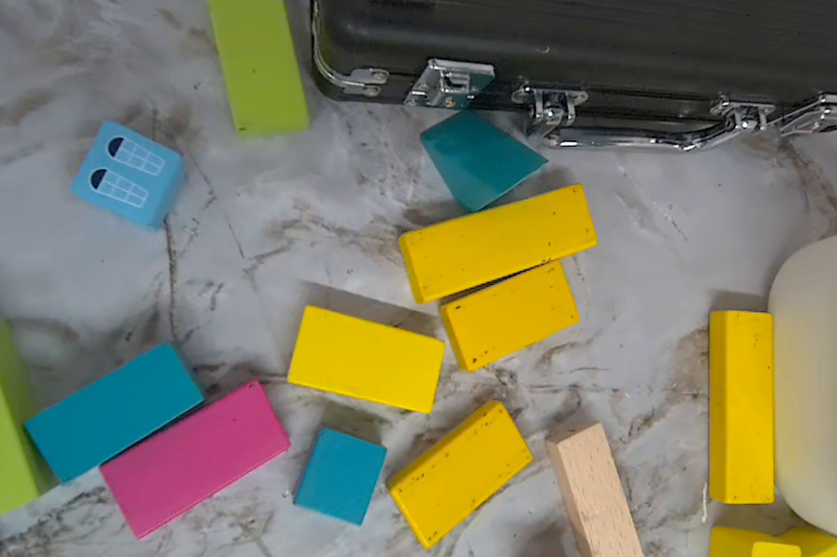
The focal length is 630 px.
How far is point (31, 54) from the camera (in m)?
0.242
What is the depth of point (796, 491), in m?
0.311
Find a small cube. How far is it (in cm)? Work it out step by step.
Location: (134, 173)
Edges: (113, 212), (148, 139)
Apparent size = √((148 - 113)² + (212 - 139)²) = 81 px
Real size ≈ 2.8 cm
Depth = focal length · real size / apparent size = 630 · 2.8 / 81 = 21.8 cm
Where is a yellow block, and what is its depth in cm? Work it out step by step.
Location: (470, 250)
Edges: (407, 270), (589, 216)
Apparent size = √((589 - 407)² + (270 - 216)²) = 190 px
Real size ≈ 9.0 cm
Depth = focal length · real size / apparent size = 630 · 9.0 / 190 = 29.8 cm
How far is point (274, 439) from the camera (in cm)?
24.3
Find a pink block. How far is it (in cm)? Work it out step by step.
Location: (209, 449)
Edges: (175, 422), (217, 492)
Apparent size = √((217 - 175)² + (492 - 422)²) = 82 px
Real size ≈ 2.9 cm
Depth = focal length · real size / apparent size = 630 · 2.9 / 82 = 22.3 cm
